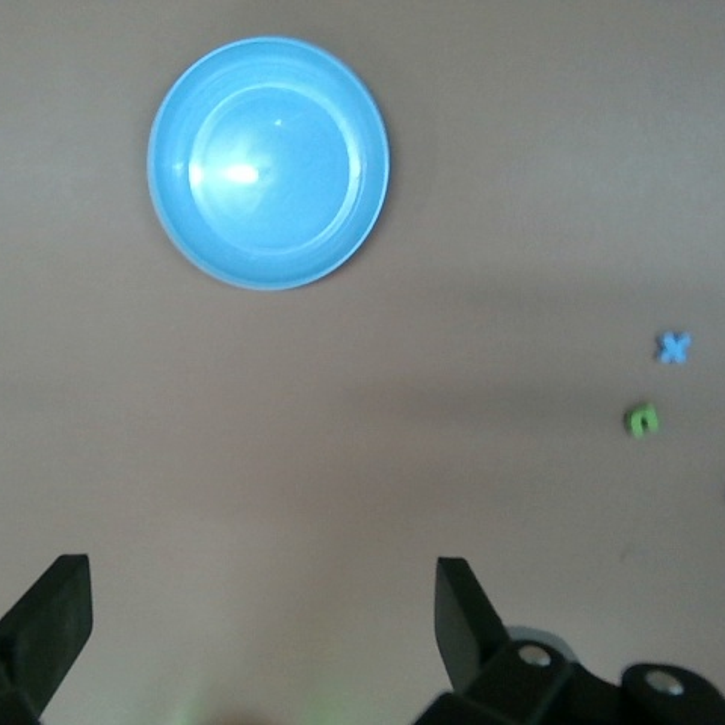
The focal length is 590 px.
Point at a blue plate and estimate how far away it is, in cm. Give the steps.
Pixel: (269, 151)
Endpoints: (268, 38), (268, 289)
Apparent size = 289 − 38 = 251 px
True size ≈ 19.8 cm
Distance = focal length × true size ÷ apparent size = 590 × 19.8 ÷ 251 = 46.5 cm
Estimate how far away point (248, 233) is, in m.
0.511
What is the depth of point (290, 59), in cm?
46.7
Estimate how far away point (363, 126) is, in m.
0.478
